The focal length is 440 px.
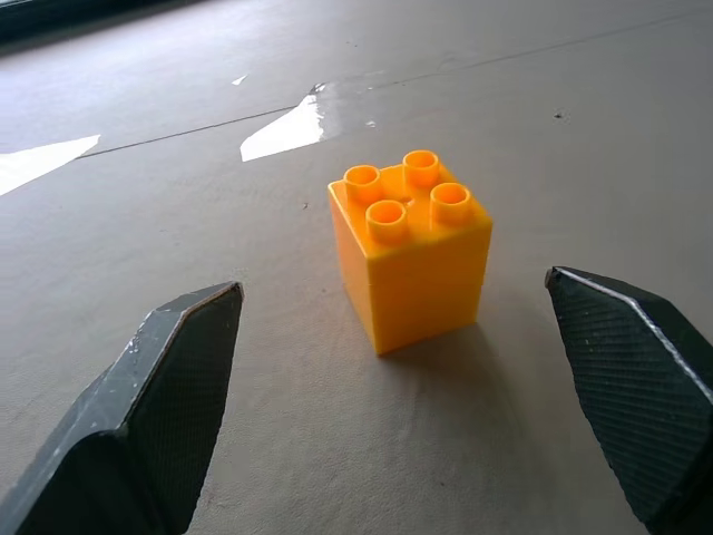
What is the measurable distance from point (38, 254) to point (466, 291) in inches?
6.42

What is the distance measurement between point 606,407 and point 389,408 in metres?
0.050

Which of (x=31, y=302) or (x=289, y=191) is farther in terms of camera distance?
(x=289, y=191)

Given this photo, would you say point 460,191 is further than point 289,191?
No

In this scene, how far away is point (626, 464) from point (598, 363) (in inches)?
0.68

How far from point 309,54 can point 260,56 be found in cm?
3.6

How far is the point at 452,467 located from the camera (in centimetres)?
9.8

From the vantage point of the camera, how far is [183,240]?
0.548 ft

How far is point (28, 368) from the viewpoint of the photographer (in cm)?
13.0

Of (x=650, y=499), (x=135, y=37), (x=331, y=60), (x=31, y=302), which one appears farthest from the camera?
(x=135, y=37)

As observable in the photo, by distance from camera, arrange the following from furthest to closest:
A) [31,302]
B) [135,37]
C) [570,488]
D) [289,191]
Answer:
[135,37]
[289,191]
[31,302]
[570,488]

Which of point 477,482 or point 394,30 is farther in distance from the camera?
point 394,30

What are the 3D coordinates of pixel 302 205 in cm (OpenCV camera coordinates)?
(-2.2, -2.5, 17.6)

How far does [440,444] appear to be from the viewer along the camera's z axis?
4.03 inches

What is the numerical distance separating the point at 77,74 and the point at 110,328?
0.902ft

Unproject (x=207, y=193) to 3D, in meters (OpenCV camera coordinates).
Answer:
(-0.064, -0.033, 0.189)

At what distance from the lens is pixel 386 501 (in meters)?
0.095

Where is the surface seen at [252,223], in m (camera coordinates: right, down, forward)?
(-0.040, -0.018, 0.170)

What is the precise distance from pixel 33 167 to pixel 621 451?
270 mm

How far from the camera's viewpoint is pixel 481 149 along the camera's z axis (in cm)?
19.1

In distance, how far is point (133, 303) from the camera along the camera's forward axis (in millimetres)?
145

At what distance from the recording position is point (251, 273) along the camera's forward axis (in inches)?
5.89

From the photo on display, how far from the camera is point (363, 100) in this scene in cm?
23.9
